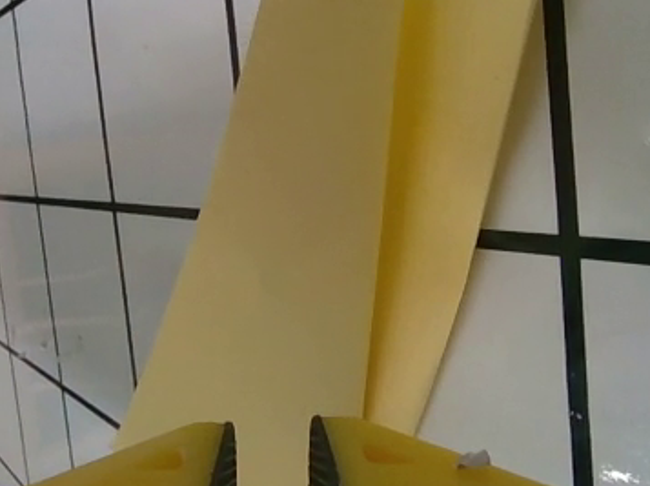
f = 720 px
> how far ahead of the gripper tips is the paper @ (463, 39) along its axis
6.8 centimetres
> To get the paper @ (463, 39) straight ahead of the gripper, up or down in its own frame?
Up
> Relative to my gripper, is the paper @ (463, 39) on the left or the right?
Right
